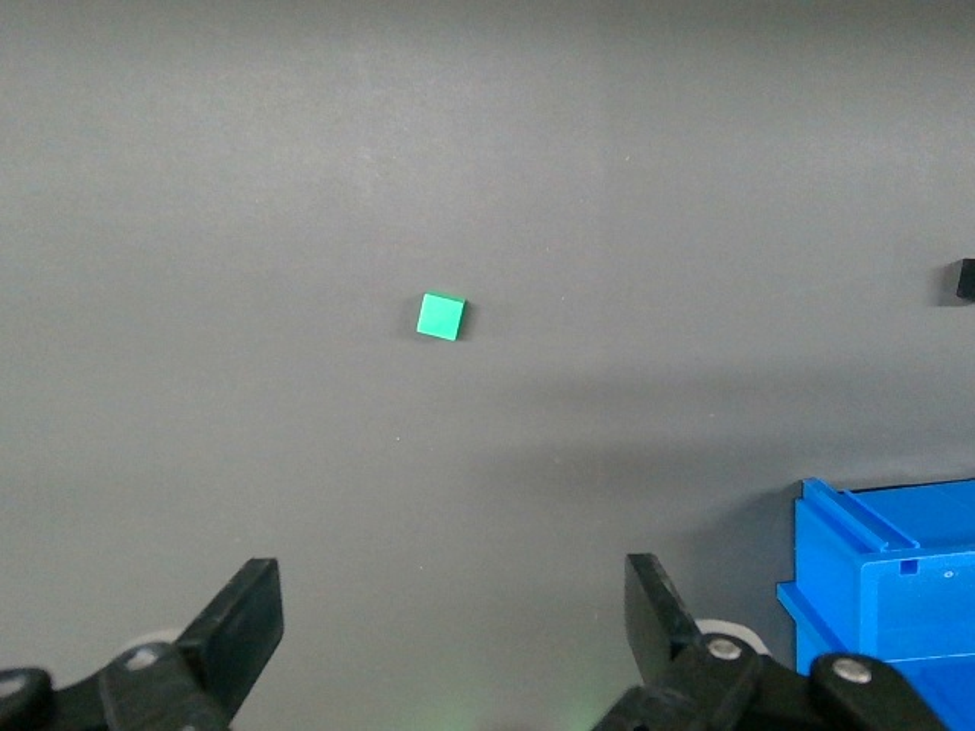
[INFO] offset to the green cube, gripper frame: Left: 3.5 cm, up: 8.4 cm, forward: 37.5 cm
